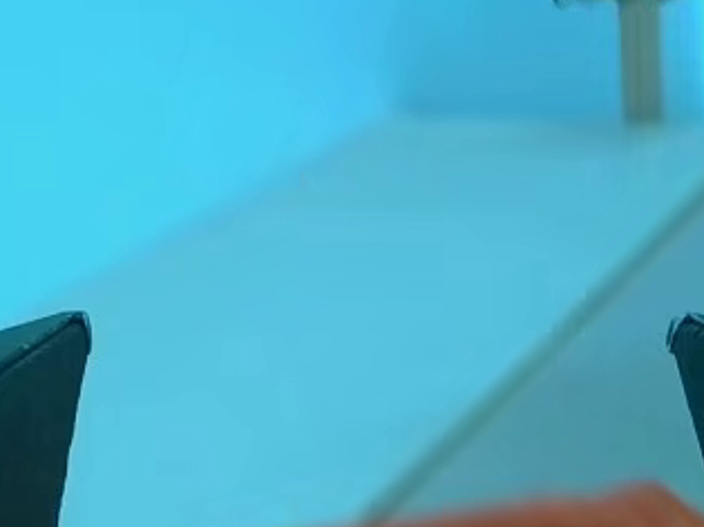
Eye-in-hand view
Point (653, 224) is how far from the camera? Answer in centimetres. about 62.9 centimetres
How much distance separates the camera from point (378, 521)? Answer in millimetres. about 387 millimetres
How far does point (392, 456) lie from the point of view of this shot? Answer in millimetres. about 430 millimetres
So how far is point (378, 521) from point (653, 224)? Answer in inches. about 13.5 inches
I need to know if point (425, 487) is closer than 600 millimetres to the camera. yes
